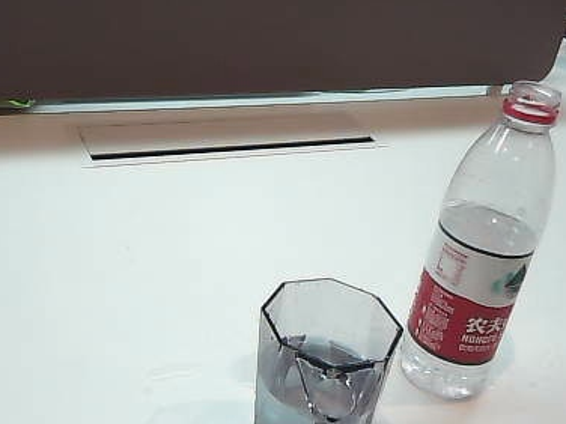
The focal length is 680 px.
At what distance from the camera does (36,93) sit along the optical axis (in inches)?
31.77

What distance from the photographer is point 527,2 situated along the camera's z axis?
1.022 m

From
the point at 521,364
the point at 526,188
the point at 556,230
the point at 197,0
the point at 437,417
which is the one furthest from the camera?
the point at 197,0

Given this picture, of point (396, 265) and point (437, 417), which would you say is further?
point (396, 265)

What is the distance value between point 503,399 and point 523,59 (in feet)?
2.363

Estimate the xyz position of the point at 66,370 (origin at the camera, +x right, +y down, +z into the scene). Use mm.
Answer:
(-150, 110, 468)

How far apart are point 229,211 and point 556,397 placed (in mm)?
334

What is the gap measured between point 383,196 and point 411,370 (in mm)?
293

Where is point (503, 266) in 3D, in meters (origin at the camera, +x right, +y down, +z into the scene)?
(0.135, 0.034, 0.433)

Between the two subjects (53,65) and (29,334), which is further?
(53,65)

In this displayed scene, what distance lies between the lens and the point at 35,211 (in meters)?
0.636

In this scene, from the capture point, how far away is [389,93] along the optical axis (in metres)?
1.080

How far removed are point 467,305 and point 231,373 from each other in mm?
170

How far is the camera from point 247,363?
0.502 meters

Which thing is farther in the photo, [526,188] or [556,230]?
[556,230]

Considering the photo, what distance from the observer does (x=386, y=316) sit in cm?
40.3

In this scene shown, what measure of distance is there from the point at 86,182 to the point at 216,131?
0.213 m

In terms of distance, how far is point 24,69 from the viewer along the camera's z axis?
2.568ft

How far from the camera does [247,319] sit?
54.4 cm

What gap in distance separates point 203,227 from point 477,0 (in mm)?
574

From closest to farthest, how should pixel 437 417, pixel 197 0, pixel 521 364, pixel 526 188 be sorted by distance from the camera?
pixel 526 188 < pixel 437 417 < pixel 521 364 < pixel 197 0

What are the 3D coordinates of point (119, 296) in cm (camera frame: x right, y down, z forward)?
(-13.2, 6.9, 54.4)

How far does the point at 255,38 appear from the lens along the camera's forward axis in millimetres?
879
